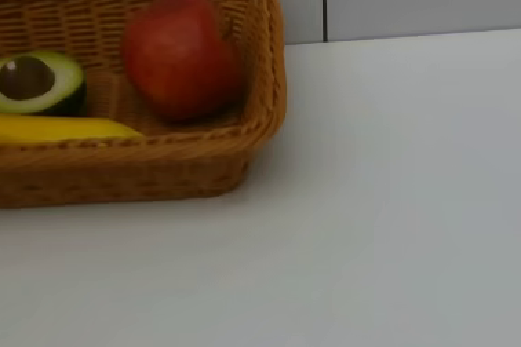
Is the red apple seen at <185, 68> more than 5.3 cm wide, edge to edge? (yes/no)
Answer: yes
